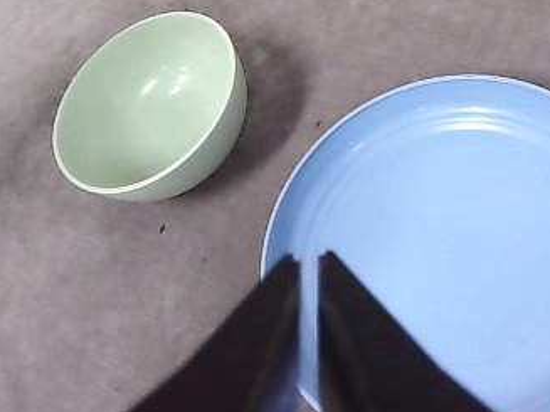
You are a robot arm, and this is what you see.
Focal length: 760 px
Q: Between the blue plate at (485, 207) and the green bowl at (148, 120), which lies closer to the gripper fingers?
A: blue plate
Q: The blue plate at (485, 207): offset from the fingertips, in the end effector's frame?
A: 0.095 m right, 0.130 m down, 0.253 m forward
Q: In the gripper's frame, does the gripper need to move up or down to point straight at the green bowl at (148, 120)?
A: down
